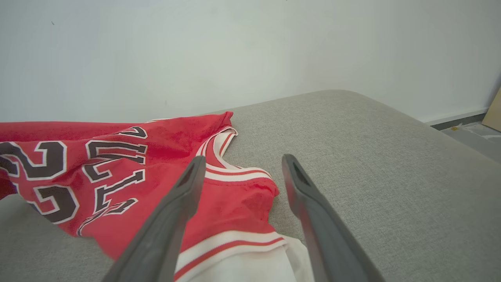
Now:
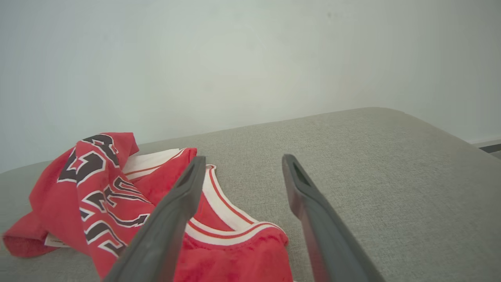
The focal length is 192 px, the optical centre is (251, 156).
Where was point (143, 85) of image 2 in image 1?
[99, 73]
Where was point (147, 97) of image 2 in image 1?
[104, 86]
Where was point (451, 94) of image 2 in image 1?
[404, 77]
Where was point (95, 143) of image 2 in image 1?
moved
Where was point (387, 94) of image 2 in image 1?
[346, 78]
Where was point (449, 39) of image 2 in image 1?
[401, 24]
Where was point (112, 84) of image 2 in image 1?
[64, 72]
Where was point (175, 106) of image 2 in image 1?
[136, 94]
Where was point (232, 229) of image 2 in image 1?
hidden
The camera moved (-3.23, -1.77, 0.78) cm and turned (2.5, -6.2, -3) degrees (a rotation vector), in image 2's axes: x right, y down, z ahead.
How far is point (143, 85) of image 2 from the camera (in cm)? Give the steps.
Match in image 1: (99, 73)
Lens distortion: too large to triangulate
Estimated depth ≈ 53.8 cm
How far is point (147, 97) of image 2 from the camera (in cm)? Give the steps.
Match in image 1: (104, 86)
Lens distortion: small
With the camera's turn undone = (104, 86) rotated by (-2.5, 6.2, 3) degrees = (140, 93)
Disparity in x = 140 - 147 = -7 px, too small to triangulate
Estimated depth ≈ 55.5 cm
